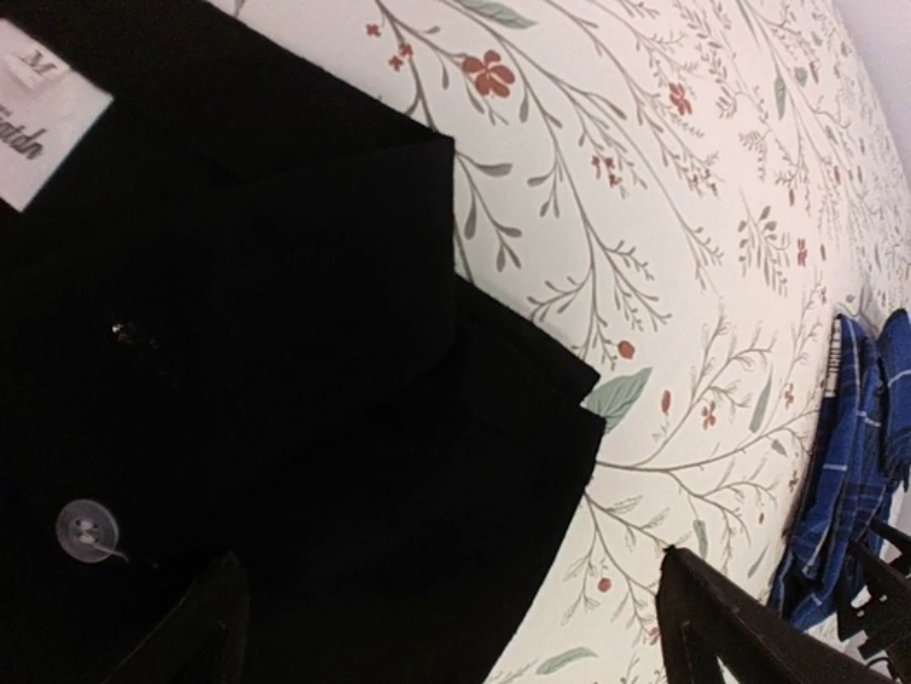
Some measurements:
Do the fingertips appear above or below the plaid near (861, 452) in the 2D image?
below

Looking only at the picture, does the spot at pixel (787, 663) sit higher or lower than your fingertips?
lower

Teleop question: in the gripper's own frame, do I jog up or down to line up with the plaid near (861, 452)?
down

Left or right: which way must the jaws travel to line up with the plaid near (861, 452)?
right

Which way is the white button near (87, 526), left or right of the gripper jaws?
left

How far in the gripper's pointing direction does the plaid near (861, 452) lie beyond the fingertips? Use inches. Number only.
4.2

